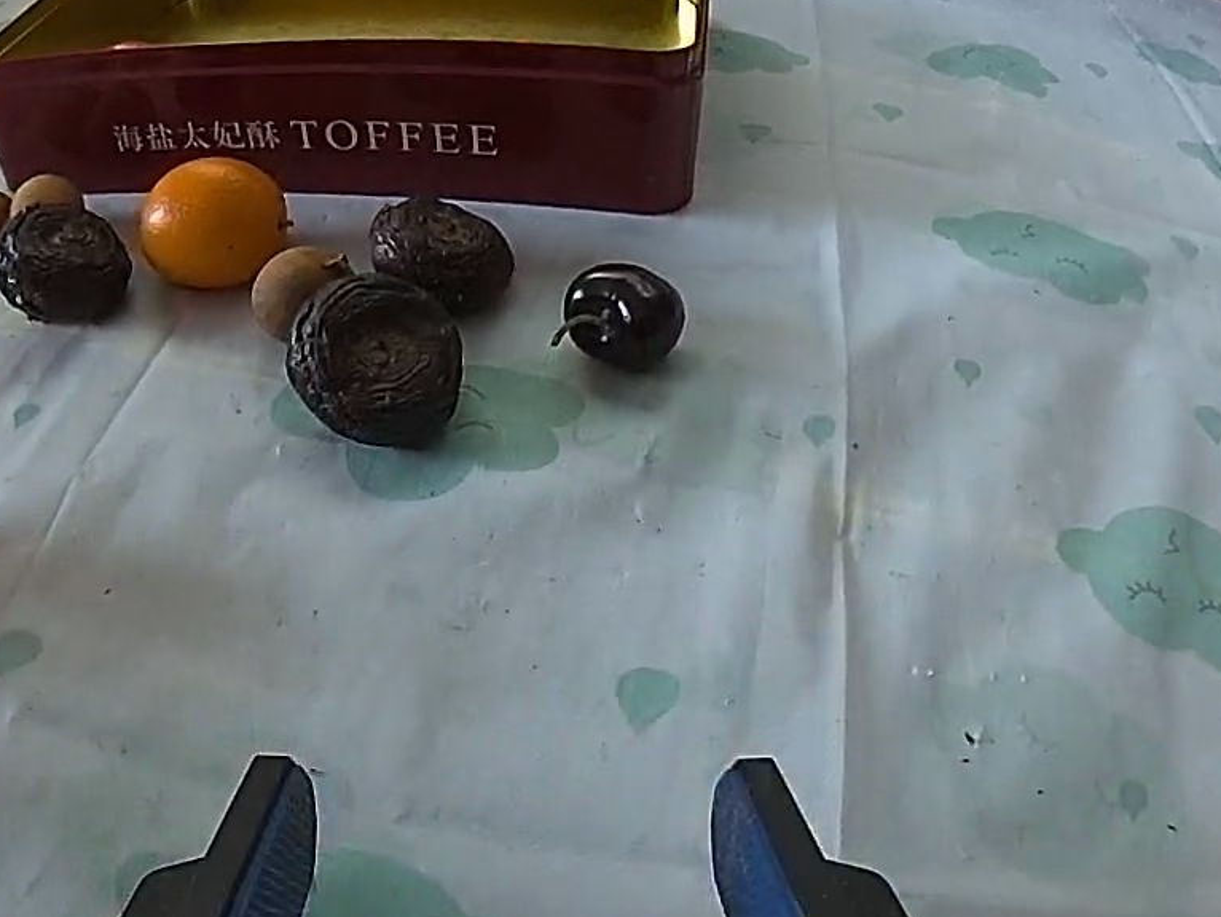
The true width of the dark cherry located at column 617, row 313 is 2.8 centimetres.
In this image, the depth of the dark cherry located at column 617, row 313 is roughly 21.7 centimetres.
